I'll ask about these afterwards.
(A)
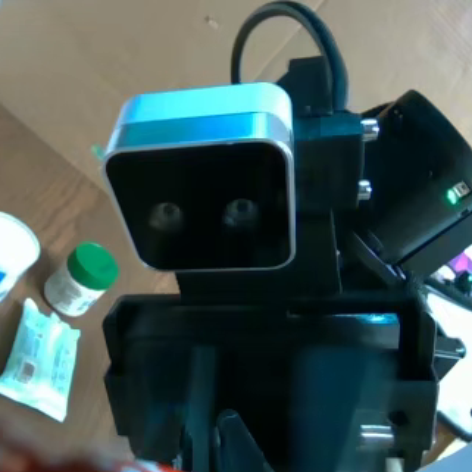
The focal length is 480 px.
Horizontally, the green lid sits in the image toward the left.
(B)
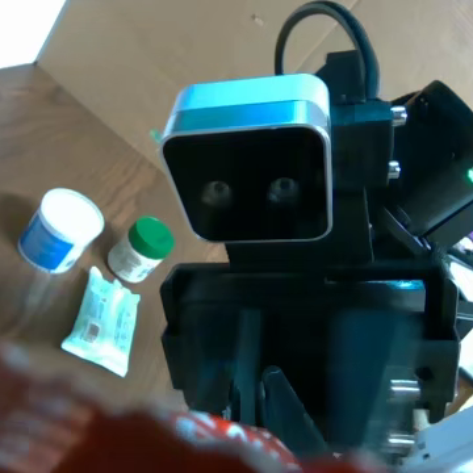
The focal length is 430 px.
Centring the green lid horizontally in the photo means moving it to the right.
